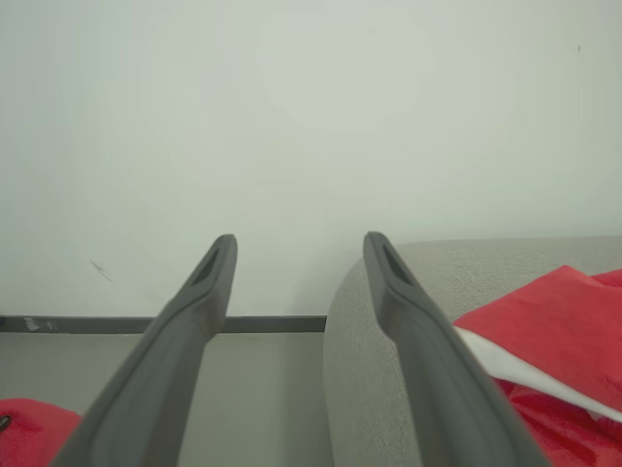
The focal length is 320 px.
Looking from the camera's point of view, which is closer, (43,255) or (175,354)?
(175,354)

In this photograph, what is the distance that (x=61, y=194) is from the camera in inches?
22.73

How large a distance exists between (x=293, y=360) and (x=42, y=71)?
28.09 inches

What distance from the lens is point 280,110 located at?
1.773 feet

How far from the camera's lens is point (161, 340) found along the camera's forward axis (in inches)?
2.71

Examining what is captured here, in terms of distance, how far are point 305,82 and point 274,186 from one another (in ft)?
0.62

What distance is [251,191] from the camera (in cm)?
60.8

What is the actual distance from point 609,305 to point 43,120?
74.7cm

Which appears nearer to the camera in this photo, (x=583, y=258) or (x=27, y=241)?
(x=583, y=258)

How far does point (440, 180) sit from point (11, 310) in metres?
1.01

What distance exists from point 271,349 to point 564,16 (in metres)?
0.80

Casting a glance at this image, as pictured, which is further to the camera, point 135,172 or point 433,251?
point 135,172

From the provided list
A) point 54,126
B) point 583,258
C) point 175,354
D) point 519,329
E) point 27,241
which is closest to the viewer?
point 175,354

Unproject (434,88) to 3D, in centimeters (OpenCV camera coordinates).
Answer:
(20.2, -23.9, 54.4)

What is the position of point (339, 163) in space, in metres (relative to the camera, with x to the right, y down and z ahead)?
(0.050, -0.128, 0.595)

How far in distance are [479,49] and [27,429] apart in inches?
28.88

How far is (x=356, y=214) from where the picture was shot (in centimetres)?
64.9

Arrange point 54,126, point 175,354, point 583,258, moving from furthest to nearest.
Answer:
point 54,126 → point 583,258 → point 175,354

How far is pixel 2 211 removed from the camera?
581 mm

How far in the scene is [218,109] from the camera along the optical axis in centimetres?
53.1

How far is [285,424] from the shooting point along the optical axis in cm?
58.0

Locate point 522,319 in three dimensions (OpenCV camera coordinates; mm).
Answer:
(131, 53, 209)

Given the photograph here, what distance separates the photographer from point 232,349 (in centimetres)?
71.9
